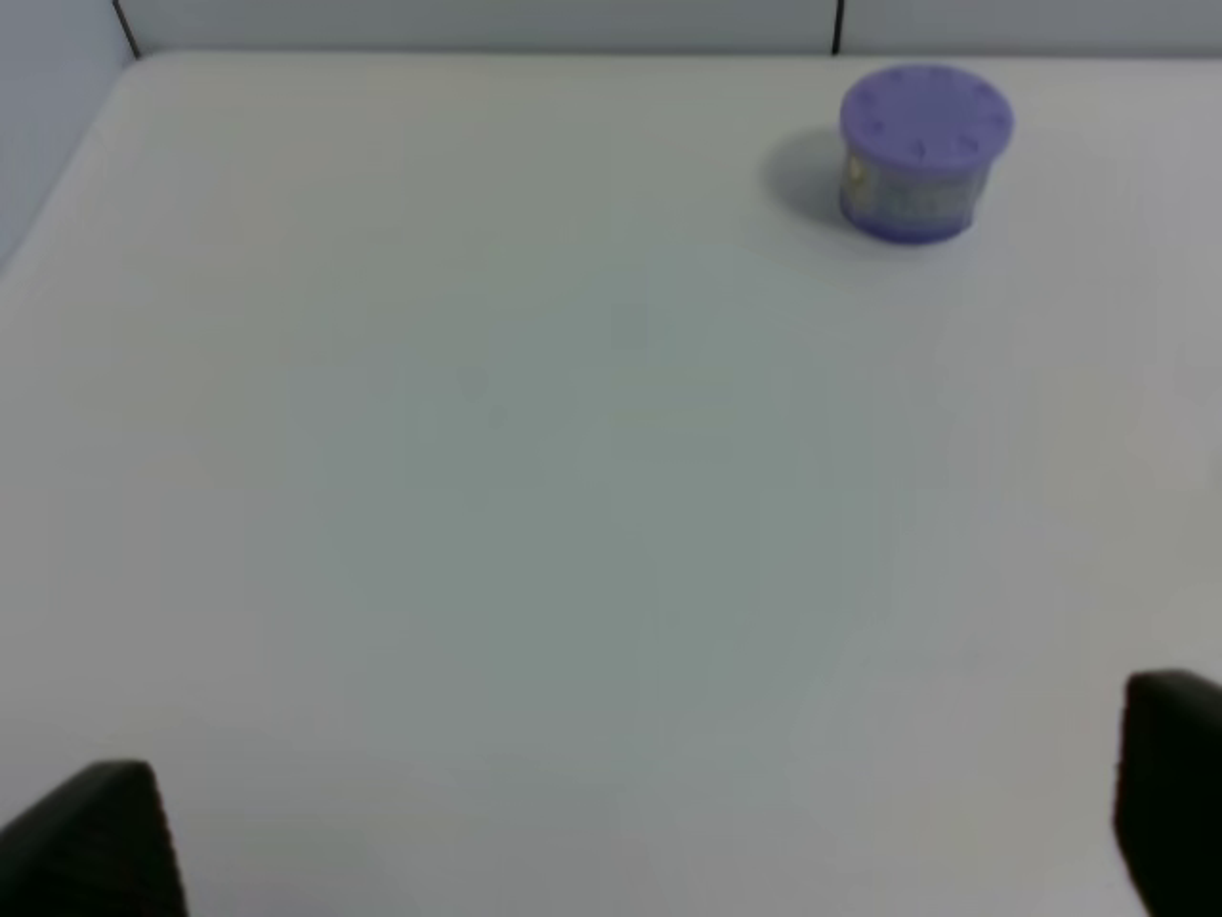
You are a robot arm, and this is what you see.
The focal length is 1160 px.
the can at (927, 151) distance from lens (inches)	20.6
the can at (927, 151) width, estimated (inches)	2.7
